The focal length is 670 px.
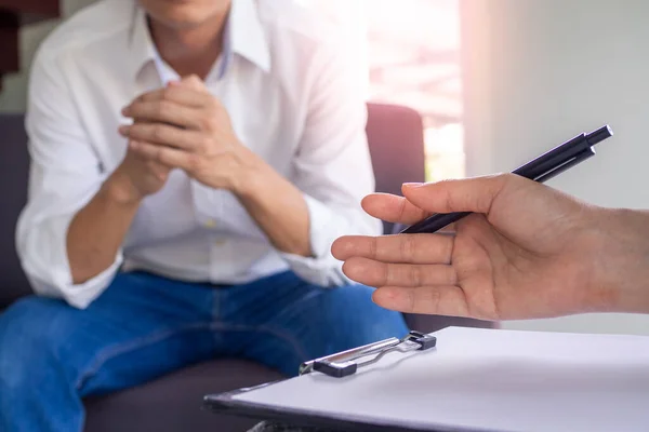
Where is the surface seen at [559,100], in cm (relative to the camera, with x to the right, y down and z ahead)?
(35, -17, 100)

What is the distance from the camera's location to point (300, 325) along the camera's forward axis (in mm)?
762

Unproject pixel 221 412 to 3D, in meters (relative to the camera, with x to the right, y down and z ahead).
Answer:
(-0.04, 0.08, 0.26)

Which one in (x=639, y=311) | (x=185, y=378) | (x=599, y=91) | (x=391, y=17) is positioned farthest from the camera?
(x=391, y=17)

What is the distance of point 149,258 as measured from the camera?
0.91 m

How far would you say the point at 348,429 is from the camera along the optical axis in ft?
0.78

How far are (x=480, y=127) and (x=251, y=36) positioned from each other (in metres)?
0.40

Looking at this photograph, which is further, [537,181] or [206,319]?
[206,319]

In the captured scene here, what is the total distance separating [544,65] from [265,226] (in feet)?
1.69

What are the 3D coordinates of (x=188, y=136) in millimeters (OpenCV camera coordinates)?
(-151, -88, 744)

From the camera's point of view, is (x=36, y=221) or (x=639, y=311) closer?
(x=639, y=311)

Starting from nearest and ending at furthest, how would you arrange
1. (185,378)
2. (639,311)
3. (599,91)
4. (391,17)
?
(639,311)
(185,378)
(599,91)
(391,17)

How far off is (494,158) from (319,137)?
12.7 inches

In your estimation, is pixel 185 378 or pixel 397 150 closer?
pixel 185 378

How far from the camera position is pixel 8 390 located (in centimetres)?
65

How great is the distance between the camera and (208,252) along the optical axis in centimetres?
91

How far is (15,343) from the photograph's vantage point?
68 centimetres

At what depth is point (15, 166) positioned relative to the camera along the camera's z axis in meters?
1.21

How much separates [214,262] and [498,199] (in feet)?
1.81

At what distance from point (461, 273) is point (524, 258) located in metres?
0.04

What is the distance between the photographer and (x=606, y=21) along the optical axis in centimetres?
94

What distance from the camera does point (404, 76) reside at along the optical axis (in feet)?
3.75

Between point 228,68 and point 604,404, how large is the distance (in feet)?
2.55
